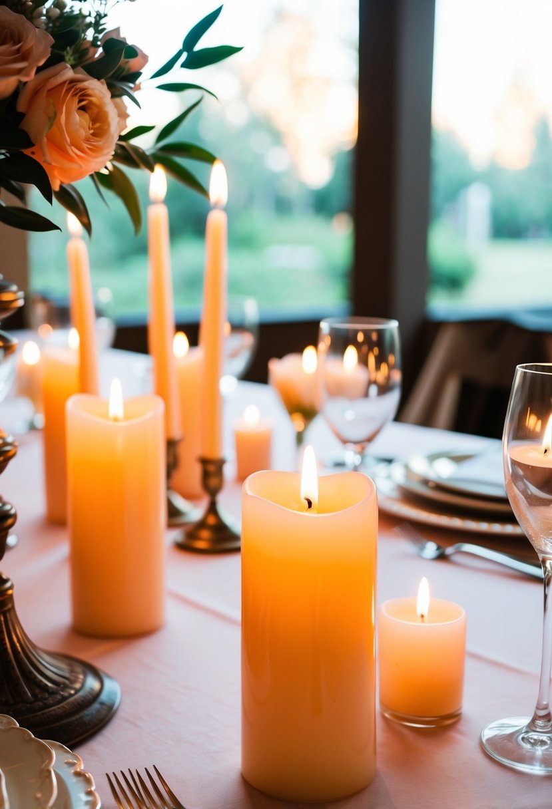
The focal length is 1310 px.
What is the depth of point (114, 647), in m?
0.927
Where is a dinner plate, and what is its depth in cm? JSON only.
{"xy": [435, 513], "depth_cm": 112.0}
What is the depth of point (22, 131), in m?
0.800
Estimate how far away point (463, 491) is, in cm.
111.4
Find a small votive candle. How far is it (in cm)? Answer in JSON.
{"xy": [421, 659], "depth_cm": 83.3}
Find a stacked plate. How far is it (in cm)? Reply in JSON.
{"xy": [450, 491], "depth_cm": 112.5}
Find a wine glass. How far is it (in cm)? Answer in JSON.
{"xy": [359, 378], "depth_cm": 111.0}
